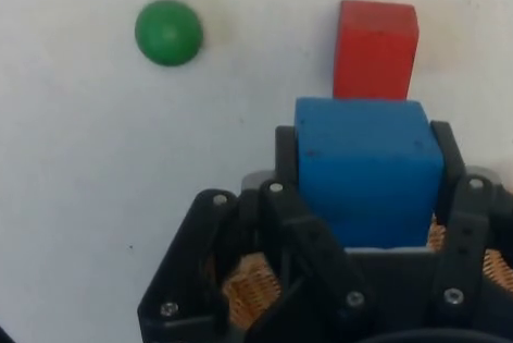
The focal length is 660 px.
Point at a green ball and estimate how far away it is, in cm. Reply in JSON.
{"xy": [169, 33], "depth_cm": 42.3}
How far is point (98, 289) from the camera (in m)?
0.63
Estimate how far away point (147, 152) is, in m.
0.53
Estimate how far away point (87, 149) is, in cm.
53.1
